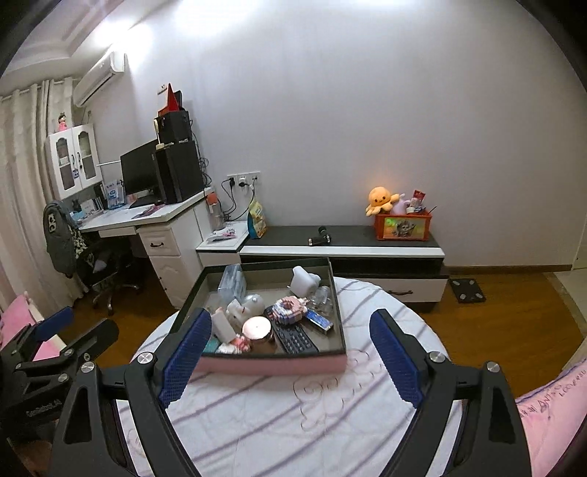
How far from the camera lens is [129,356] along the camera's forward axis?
42.78 inches

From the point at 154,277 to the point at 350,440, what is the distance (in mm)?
2156

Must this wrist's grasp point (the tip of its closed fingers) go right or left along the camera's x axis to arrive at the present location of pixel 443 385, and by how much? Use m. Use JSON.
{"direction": "right", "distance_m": 0.053}

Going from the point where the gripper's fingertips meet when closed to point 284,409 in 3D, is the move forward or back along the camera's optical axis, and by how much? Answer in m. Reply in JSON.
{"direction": "forward", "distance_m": 0.121}

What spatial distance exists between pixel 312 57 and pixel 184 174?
1.075 meters

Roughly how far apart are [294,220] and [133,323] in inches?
56.67

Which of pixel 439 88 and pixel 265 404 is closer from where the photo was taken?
pixel 265 404

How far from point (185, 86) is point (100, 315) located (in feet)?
6.563

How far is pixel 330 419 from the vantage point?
0.229 metres

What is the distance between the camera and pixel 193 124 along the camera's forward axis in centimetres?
130.9

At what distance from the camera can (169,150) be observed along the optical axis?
3.628 ft

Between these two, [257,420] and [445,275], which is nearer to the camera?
[257,420]

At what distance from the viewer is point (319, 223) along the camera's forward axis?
1.490 metres

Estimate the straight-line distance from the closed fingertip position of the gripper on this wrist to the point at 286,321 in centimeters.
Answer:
24.6

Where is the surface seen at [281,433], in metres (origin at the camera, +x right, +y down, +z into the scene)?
(-0.009, 0.231, 0.218)

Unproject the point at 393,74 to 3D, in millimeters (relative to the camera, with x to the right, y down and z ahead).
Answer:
(609, -1034, 913)

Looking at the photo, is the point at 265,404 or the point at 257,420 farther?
the point at 265,404

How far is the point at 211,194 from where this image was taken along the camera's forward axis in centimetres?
143.1

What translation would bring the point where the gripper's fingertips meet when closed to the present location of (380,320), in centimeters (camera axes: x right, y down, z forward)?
(4.4, -0.2, -2.8)

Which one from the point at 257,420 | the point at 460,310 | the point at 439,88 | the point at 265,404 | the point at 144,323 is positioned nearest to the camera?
the point at 257,420

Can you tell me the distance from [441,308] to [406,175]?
0.864 metres

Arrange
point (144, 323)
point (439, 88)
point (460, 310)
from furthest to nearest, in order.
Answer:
point (144, 323), point (460, 310), point (439, 88)

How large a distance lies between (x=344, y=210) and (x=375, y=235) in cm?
26.9

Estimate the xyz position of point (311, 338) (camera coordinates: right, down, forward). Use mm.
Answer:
(37, 144, 353)

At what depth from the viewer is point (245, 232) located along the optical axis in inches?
56.01

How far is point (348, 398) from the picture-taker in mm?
252

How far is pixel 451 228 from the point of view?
4.179ft
